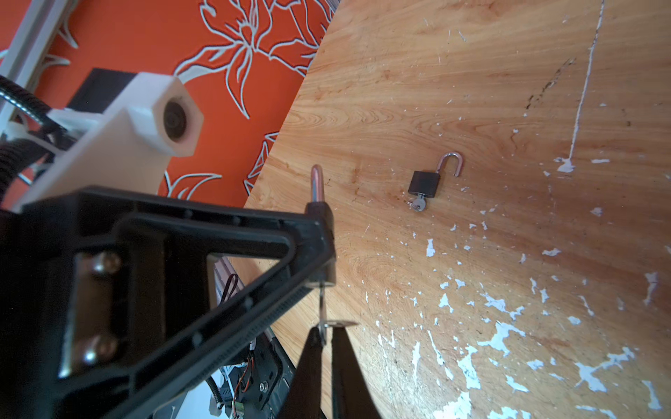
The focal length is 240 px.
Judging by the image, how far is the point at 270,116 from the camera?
0.660 meters

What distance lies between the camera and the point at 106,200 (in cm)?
7.2

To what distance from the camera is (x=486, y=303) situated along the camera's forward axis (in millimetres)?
221

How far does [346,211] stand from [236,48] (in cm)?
47.9

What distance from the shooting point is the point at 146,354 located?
0.221ft

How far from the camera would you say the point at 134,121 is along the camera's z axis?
110 mm

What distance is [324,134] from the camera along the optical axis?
48.6 centimetres

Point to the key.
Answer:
(322, 304)

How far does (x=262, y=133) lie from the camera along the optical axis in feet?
2.165

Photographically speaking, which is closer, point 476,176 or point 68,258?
point 68,258

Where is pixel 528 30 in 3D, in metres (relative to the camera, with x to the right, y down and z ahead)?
(0.239, -0.191, 0.279)

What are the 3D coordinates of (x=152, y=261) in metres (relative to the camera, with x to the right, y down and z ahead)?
(-0.059, 0.018, 0.079)

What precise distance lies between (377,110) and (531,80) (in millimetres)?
203

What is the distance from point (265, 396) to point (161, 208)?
1.273ft

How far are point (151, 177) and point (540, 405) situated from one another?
1.003 feet

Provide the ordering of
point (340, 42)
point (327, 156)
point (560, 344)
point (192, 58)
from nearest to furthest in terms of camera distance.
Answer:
point (560, 344), point (327, 156), point (192, 58), point (340, 42)

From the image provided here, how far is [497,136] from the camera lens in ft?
0.865

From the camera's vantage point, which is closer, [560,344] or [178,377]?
[178,377]
